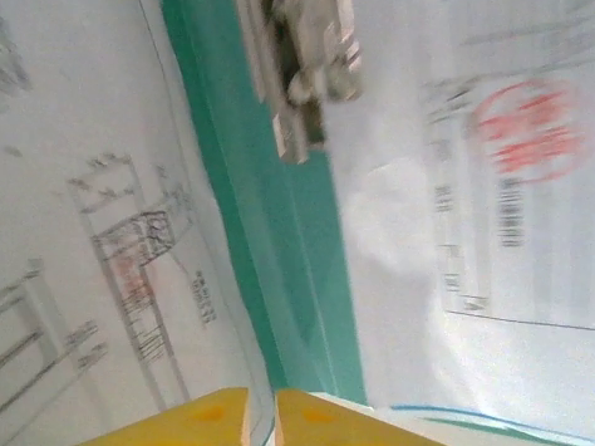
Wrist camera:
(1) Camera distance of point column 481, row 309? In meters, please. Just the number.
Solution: 0.152
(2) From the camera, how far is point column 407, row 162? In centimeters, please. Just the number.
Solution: 14.1
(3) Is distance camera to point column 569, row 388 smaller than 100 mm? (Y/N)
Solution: N
